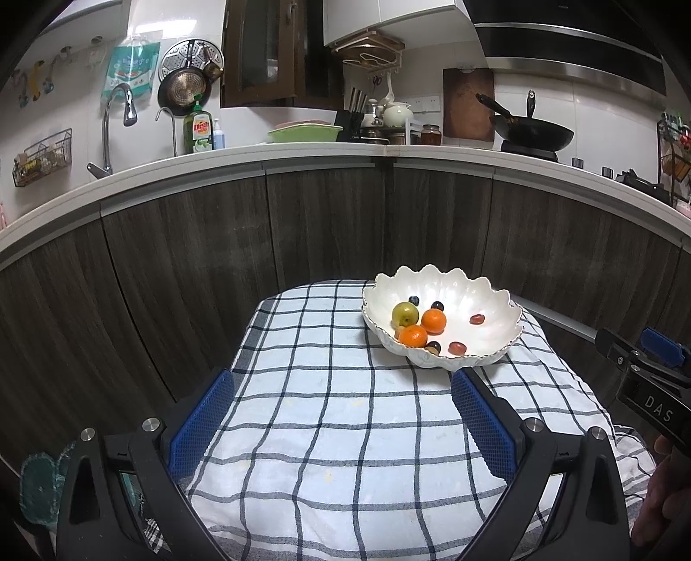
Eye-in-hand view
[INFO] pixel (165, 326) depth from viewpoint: 52.8 centimetres
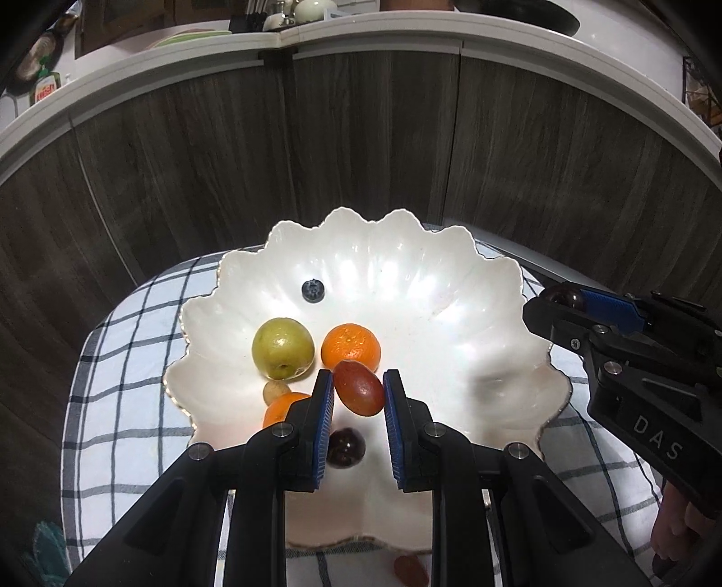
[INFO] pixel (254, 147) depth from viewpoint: 49.5 centimetres
